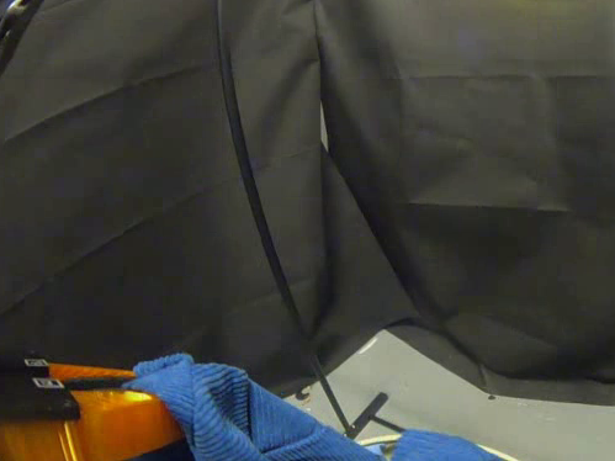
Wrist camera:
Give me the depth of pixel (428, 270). 1090 millimetres
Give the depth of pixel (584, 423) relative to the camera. 754 millimetres
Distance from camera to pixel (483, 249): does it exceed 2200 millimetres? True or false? False
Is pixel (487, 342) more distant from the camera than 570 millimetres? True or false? True
